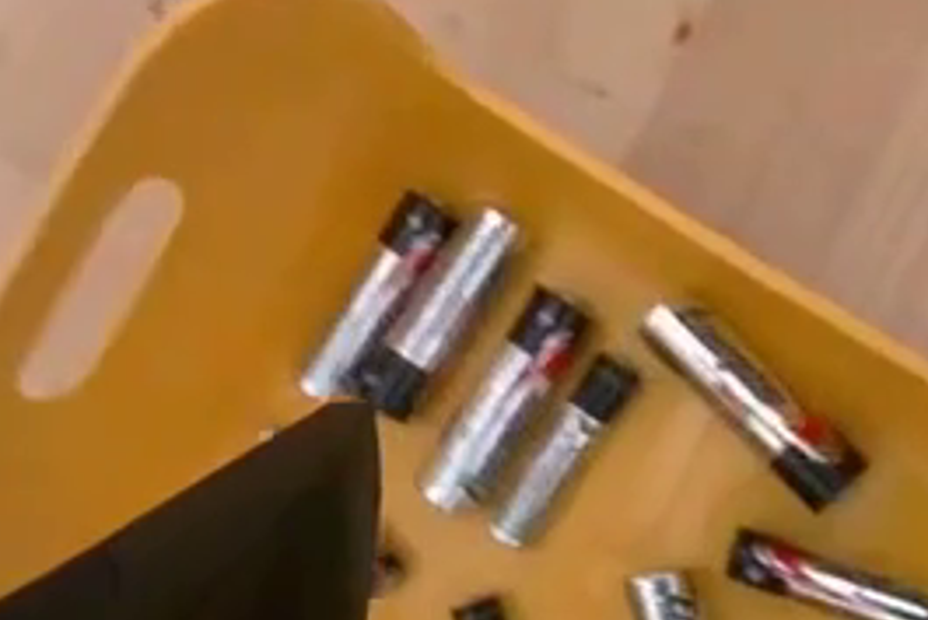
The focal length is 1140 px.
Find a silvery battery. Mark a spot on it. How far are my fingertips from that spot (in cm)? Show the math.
Where the fingertips would meet: at (668, 460), depth ~ 11.0 cm
Silvery battery: at (418, 229), depth ~ 22.2 cm
Forward = object depth - fingertip depth = 22.2 - 11.0 = 11.2 cm
Right of the fingertips ~ -3.8 cm
Down from the fingertips ~ -2.5 cm
Straight-line distance = sqrt(forward**2 + right**2 + down**2) = sqrt(11.2**2 + (-3.8)**2 + (-2.5)**2) = 12.1 cm
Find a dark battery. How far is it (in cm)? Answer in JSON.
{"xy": [768, 562], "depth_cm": 19.5}
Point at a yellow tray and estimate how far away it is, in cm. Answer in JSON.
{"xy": [292, 106], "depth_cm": 20.0}
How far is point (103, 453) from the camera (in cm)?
21.4
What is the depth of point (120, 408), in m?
0.213
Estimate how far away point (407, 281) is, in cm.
22.4
